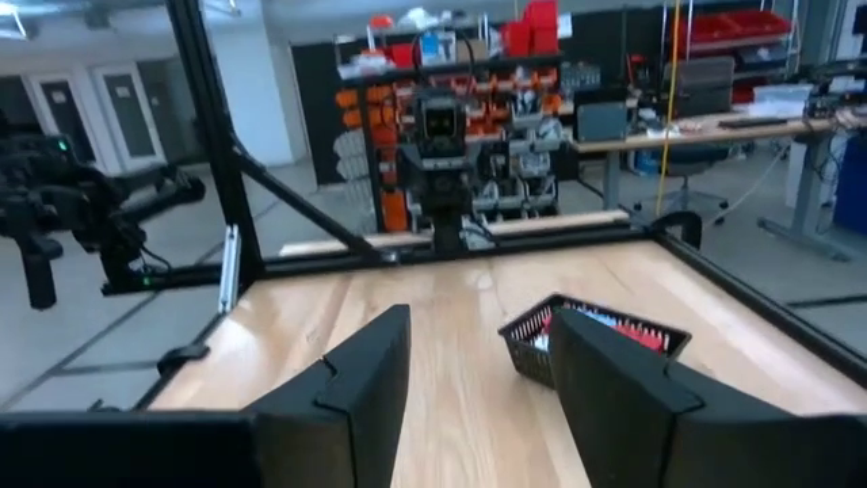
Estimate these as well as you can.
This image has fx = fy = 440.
gap between jaw tips and the basket at <531, 359>? Answer in millimetres. Roughly is fine. Number only.
Answer: 372
